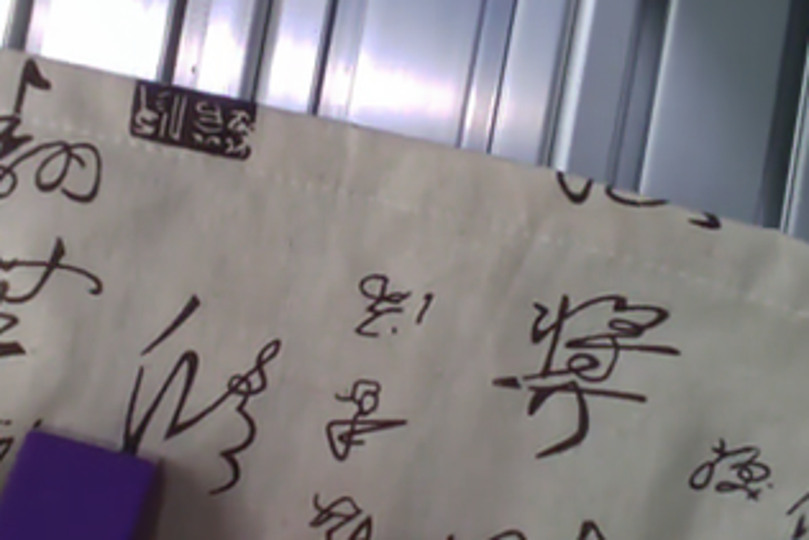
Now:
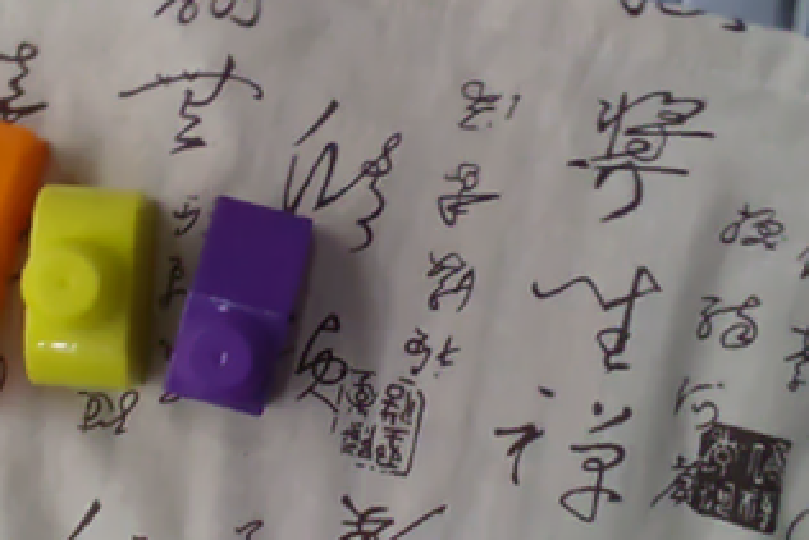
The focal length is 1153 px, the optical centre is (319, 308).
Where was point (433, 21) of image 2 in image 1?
[323, 199]
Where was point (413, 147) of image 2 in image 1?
[295, 357]
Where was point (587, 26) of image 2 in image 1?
[518, 213]
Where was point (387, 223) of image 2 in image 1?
[260, 457]
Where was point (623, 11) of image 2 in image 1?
[563, 196]
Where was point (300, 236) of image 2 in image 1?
[137, 483]
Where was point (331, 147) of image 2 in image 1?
[189, 356]
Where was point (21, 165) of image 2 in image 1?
out of view
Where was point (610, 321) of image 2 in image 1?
out of view
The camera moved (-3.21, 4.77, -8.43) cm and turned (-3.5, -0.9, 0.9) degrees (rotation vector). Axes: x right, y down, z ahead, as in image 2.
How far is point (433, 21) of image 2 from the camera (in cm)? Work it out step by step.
In image 1: (323, 199)
Lens distortion: small
Without the rotation = (323, 199) rotated by (3.5, 0.9, -0.9) degrees = (339, 127)
Parallax in y = 127 - 21 = 106 px
Pixels from centre = 127 - 308 = -181 px
Depth = (focal length * move down - pixels from centre * move ahead) / parallax = (1153 * 4.77 - (-181) * (-8.43)) / 106 = (5499.81 - 1525.83) / 106 = 3973.98 / 106 = 37.5 cm
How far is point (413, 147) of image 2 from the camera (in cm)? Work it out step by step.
In image 1: (295, 357)
Lens distortion: small
Without the rotation = (295, 357) rotated by (3.5, 0.9, -0.9) degrees = (313, 287)
Parallax in y = 287 - 147 = 140 px
Pixels from centre = 287 - 308 = -21 px
Depth = (focal length * move down - pixels from centre * move ahead) / parallax = (1153 * 4.77 - (-21) * (-8.43)) / 140 = (5499.81 - 177.03) / 140 = 5322.78 / 140 = 38.0 cm
